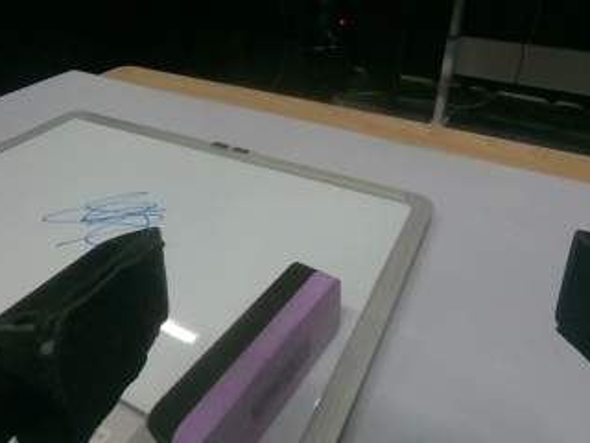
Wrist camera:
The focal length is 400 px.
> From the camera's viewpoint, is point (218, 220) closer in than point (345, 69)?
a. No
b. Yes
b. Yes
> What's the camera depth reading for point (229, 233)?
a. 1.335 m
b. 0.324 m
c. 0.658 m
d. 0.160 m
b. 0.324 m
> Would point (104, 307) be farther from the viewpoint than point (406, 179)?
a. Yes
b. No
b. No
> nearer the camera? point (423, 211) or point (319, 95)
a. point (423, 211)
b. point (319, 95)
a. point (423, 211)
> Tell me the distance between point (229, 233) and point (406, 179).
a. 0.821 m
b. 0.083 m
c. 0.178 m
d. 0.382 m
c. 0.178 m
